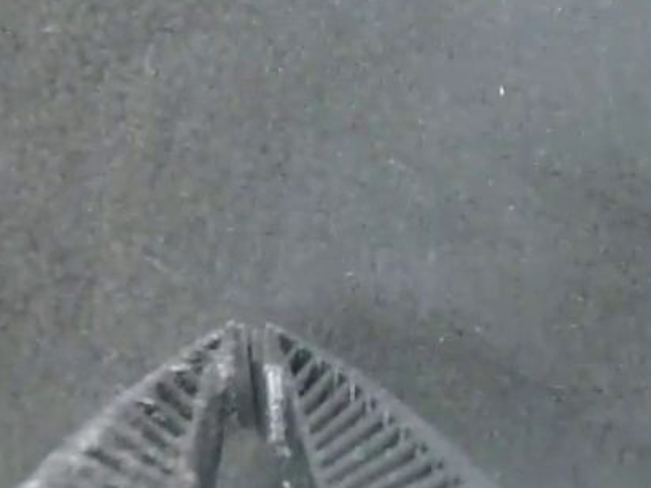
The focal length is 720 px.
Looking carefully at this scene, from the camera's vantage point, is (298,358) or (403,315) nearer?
(298,358)

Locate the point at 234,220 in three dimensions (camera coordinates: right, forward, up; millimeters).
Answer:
(-19, 152, 5)

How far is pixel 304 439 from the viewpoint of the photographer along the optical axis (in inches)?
4.02

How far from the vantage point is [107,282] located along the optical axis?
14.4 centimetres

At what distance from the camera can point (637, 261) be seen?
17.1 cm

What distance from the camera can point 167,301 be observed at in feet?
0.48

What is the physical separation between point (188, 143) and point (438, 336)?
0.222 ft

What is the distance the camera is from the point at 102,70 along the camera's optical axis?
0.501 feet

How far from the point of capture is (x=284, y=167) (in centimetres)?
15.7

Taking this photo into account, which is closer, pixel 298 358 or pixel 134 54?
pixel 298 358

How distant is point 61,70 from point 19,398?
67 millimetres

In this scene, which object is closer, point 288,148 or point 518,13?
point 288,148

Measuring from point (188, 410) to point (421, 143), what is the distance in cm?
8.7

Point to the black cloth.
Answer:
(444,121)

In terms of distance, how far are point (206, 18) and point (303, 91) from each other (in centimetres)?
2.7

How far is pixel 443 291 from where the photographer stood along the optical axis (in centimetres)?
15.9

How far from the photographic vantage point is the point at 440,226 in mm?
162

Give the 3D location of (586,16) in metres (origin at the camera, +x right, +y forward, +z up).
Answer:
(0.065, 0.183, 0.057)
